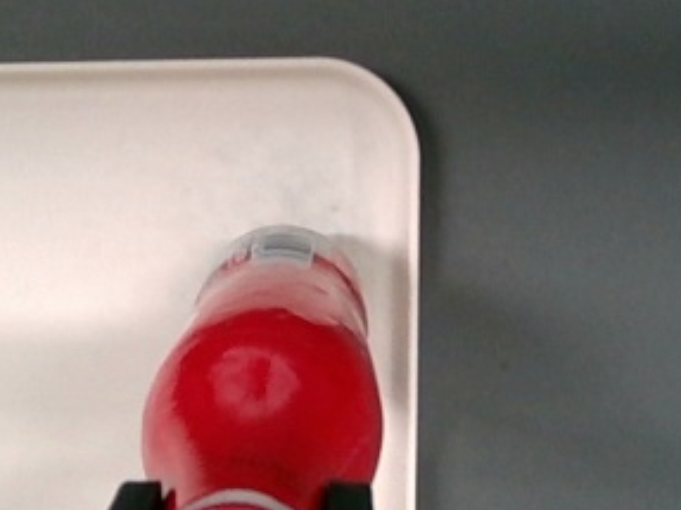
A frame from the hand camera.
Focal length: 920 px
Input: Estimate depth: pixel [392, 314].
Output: Pixel [392, 314] has a depth from the camera of 0.305 m.
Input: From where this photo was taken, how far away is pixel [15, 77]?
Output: From the viewpoint of this photo, pixel [15, 77] is 0.312 m away.
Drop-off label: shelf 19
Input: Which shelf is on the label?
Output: Shelf 19
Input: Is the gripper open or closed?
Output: It isn't fully closed; its black fingers are apart, on either side of the object.
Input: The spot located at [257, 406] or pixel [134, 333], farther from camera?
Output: Between the spot located at [257, 406] and pixel [134, 333], the greater distance from the camera belongs to pixel [134, 333].
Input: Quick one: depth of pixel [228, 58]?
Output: Measured from the camera, pixel [228, 58] is 0.308 m away.
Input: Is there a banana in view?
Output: No, there's no banana.
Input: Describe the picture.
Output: A red bottle with a clear end sits between two black gripper fingers over an off-white tray on a dark grey surface.
